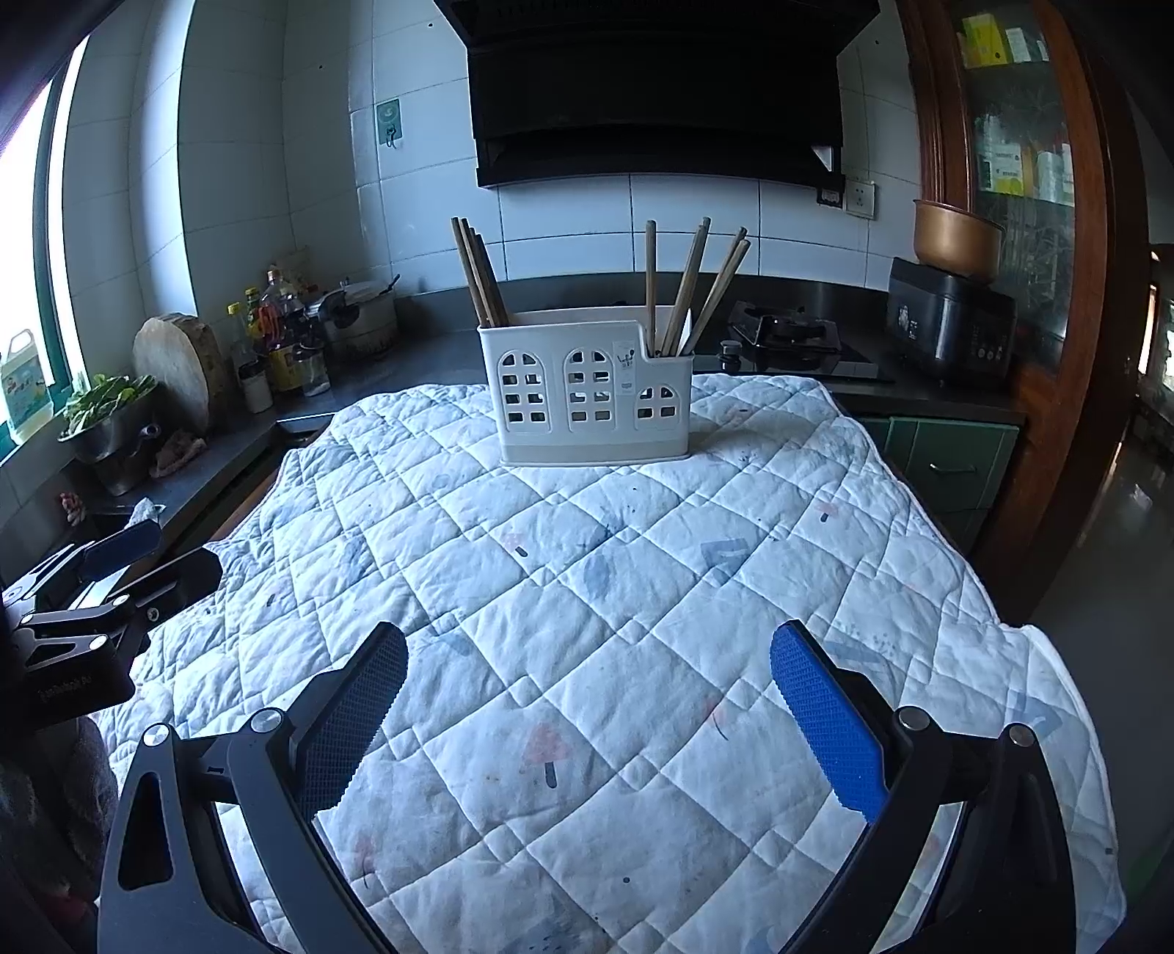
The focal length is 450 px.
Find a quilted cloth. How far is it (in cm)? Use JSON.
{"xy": [588, 766], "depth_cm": 19.9}
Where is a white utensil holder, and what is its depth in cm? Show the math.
Position in the image: (577, 385)
Edges: (491, 392), (690, 381)
Span in the image = √((690 - 491)² + (392 - 381)²) = 199 px
Physical span ≈ 18.6 cm
Distance = focal length × physical span / span in the image = 450 × 18.6 / 199 = 42.1 cm
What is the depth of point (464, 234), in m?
0.33
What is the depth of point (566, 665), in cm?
25.4
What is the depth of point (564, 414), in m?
0.42
